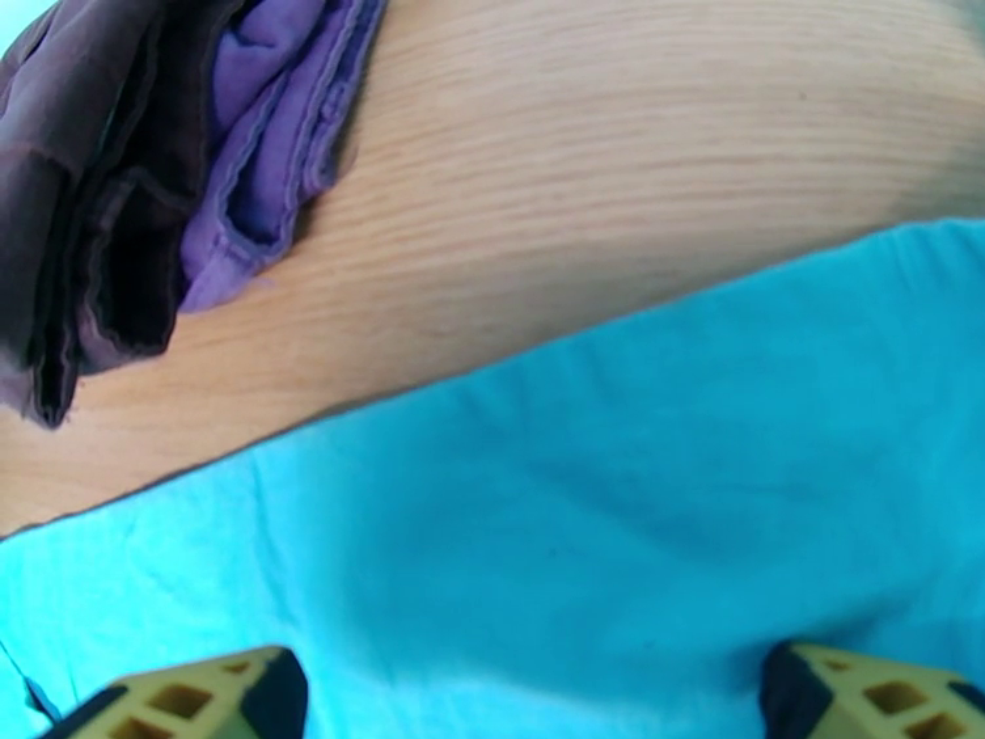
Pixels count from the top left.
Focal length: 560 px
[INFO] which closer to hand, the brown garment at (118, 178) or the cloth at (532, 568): the cloth
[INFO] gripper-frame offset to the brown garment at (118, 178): left by 10.0 cm; up by 9.2 cm; forward by 4.6 cm
